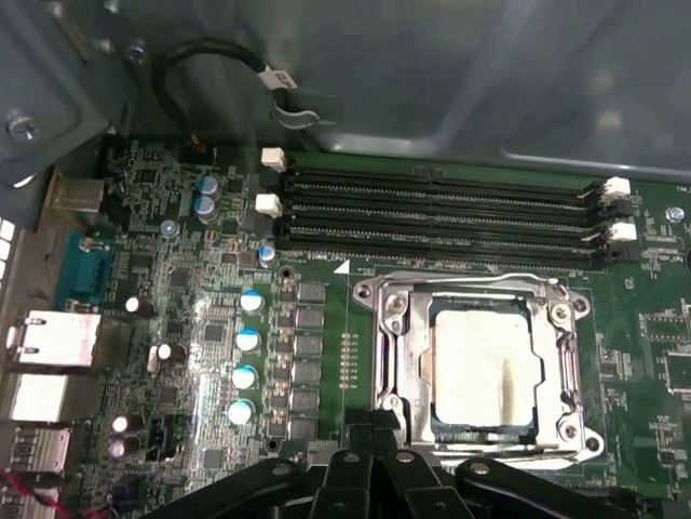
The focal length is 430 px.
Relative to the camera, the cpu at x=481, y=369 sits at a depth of 167 mm.
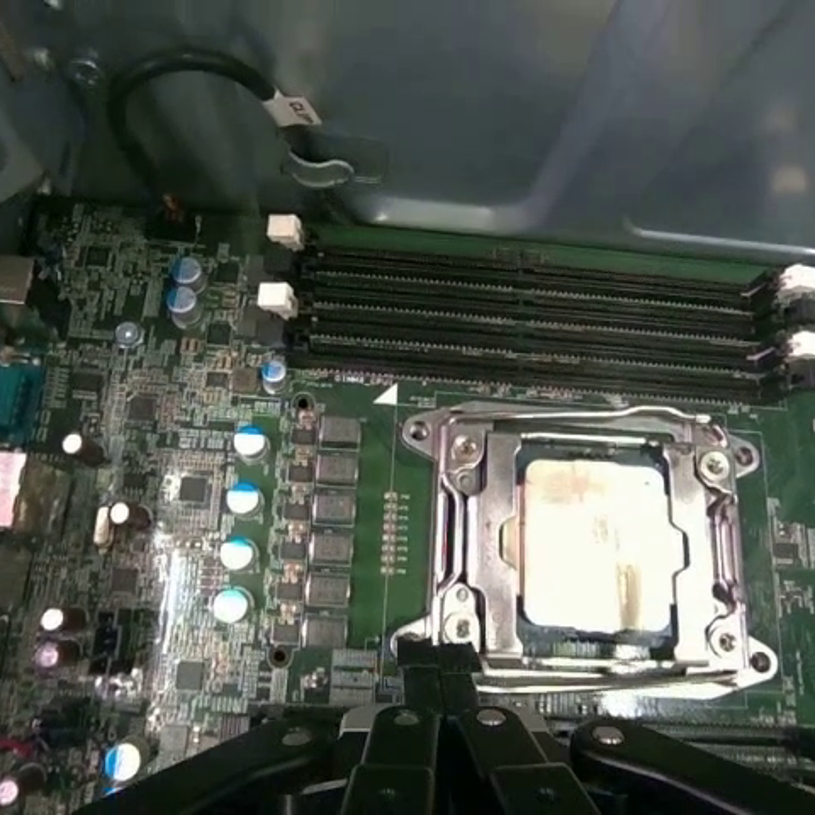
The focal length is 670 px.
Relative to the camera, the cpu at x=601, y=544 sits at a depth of 176 mm.
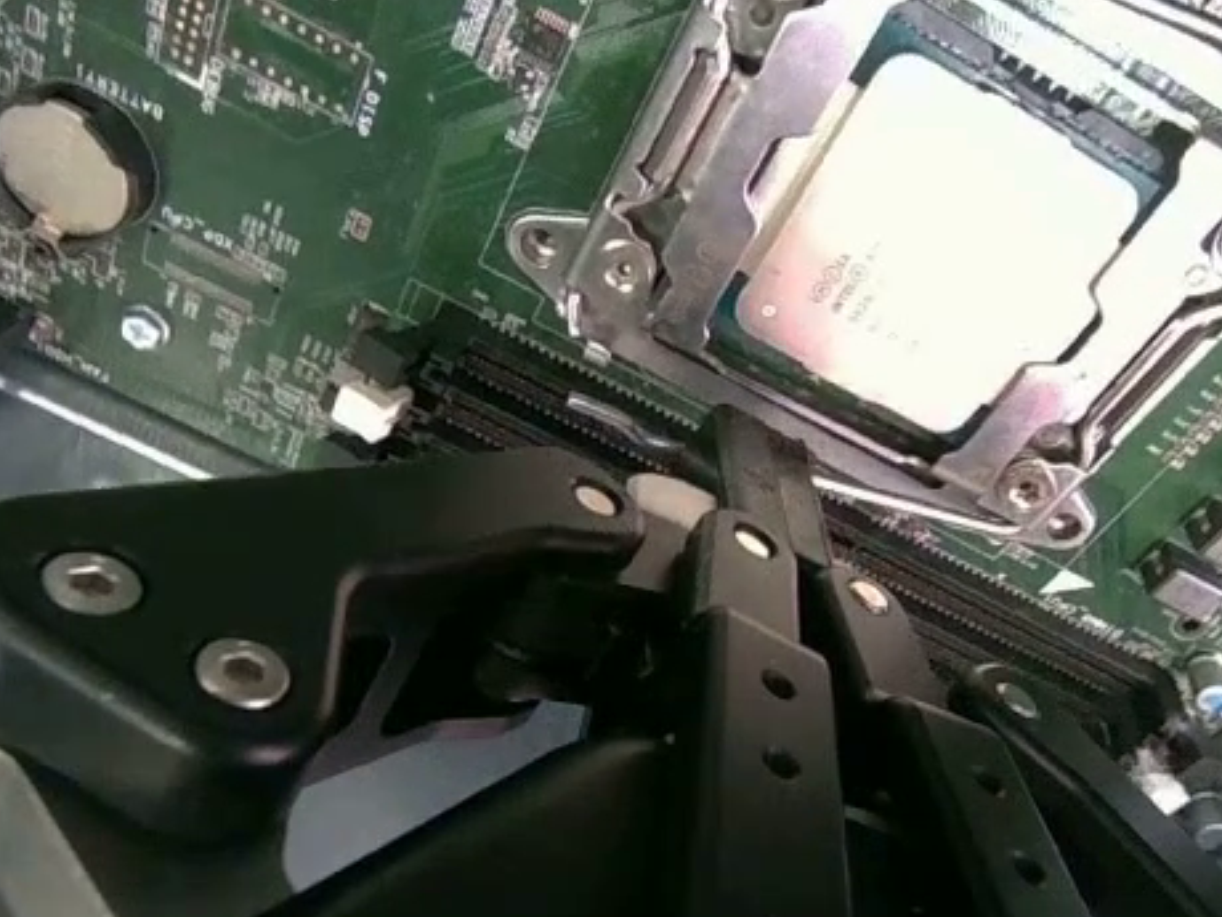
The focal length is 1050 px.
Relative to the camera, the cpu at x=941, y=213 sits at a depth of 137 mm.
